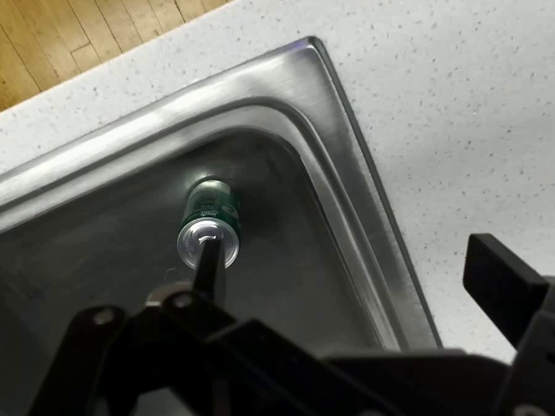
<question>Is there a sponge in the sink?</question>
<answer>No, there is no sponge to be seen in the sink.</answer>
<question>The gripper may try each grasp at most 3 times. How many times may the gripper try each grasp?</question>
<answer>The gripper may try each grasp at most 3 times.</answer>
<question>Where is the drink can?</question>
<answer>The can is in the metal sink.</answer>
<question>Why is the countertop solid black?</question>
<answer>The countertop isn't black; it is a pale, whitish color with small grey speckles.</answer>
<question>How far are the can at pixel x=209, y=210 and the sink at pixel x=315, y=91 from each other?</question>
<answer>11.6 cm</answer>
